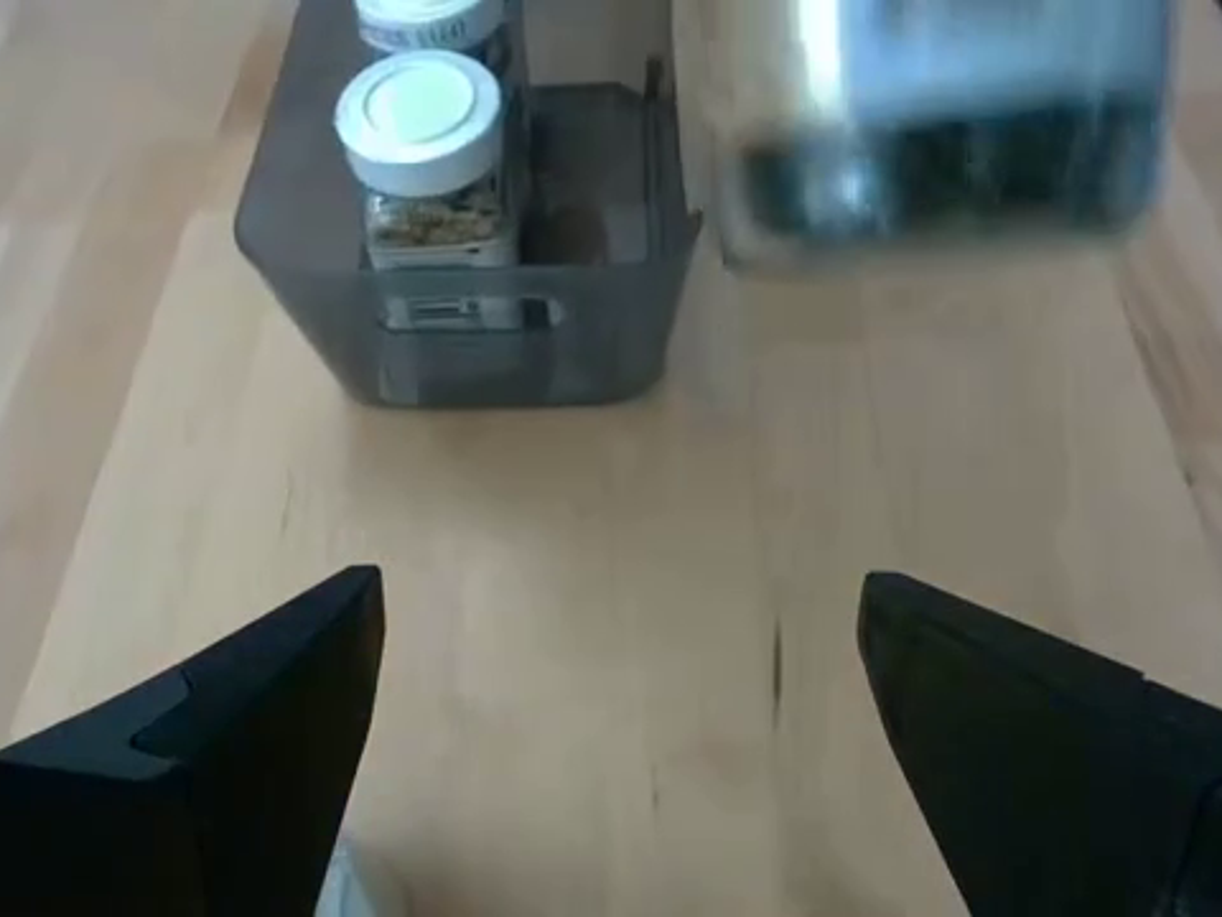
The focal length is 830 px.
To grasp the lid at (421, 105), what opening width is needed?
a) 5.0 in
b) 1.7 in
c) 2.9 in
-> b
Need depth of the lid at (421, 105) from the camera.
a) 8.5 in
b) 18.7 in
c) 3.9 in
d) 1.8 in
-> a
